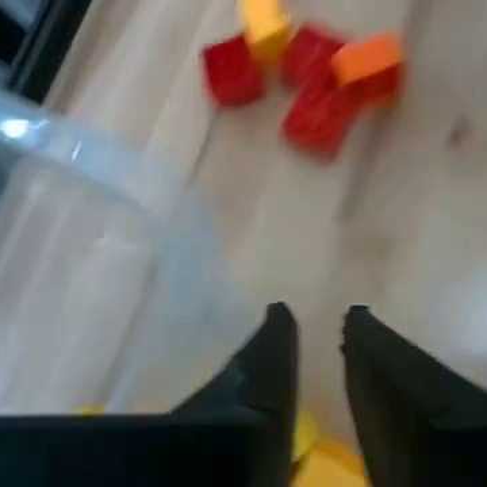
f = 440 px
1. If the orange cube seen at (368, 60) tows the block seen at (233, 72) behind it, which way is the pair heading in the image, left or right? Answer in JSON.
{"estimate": "right"}
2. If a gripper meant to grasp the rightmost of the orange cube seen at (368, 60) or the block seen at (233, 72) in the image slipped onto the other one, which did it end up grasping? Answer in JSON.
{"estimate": "the block"}
